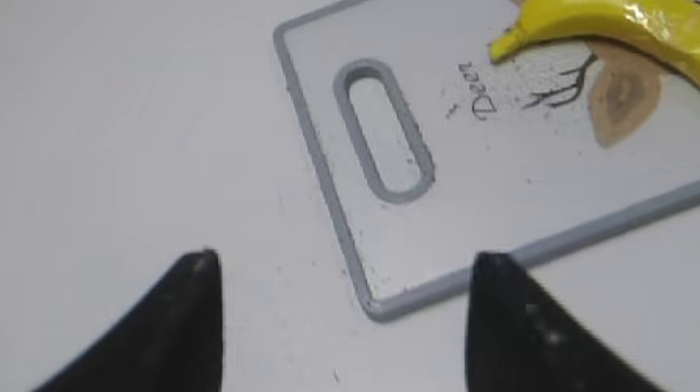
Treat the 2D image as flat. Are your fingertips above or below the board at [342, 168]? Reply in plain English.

The fingertips appear below the board at [342, 168] in the 2D image.

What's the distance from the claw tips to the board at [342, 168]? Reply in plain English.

roughly 34.8 centimeters

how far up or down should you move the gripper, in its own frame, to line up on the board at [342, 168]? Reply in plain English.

It's 12.9 centimeters down.

